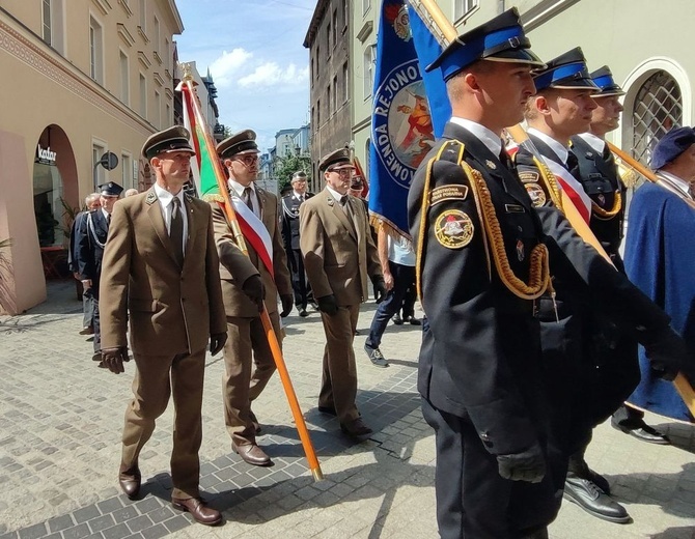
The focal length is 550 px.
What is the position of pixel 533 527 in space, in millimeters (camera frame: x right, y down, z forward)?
(657, 910, 1935)

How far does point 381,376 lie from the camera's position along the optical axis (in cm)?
547

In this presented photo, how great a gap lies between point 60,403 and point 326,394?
7.95ft

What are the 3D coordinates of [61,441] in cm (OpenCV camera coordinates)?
(-213, 128, 408)

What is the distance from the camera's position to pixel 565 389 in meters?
2.09

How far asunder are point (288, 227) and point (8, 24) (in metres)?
5.87

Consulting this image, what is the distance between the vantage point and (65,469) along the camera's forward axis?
3.62 metres

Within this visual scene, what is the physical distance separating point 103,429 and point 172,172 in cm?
235

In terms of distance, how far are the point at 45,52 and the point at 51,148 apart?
2.62 m

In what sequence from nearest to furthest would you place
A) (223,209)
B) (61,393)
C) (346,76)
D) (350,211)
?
(223,209) < (350,211) < (61,393) < (346,76)

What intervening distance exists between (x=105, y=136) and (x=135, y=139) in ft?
12.6

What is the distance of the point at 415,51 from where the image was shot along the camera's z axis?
3213 mm

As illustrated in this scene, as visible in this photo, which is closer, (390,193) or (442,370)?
(442,370)

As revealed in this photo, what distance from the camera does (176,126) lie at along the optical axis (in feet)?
10.2

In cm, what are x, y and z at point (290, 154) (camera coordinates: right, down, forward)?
(-448, -909, 4347)

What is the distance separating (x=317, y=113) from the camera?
114ft

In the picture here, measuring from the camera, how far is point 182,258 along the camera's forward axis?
309 centimetres

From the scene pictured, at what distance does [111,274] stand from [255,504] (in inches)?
60.0

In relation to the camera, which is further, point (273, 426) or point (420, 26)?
point (273, 426)

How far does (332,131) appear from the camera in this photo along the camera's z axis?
28297mm

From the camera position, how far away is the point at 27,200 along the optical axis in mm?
9789

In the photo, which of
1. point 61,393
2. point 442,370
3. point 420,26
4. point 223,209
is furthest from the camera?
point 61,393

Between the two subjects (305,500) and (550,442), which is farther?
(305,500)
